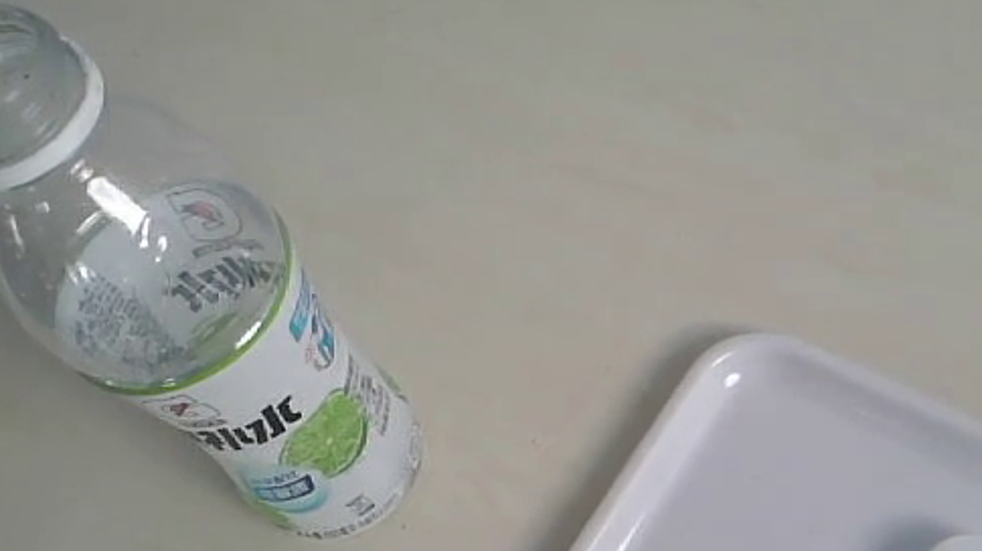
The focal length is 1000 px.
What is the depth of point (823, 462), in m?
0.38
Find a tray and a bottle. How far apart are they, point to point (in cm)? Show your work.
Tray: at (762, 535), depth ≈ 36.6 cm
Bottle: at (136, 260), depth ≈ 25.2 cm
Offset in the image plane ≈ 20.2 cm
Depth offset = 36.6 - 25.2 = 11.4 cm
Straight-line distance = sqrt(offset in the image plane^2 + depth offset^2) = sqrt(20.2^2 + 11.4^2) = 23.2 cm
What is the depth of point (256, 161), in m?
0.49
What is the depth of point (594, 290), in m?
0.43
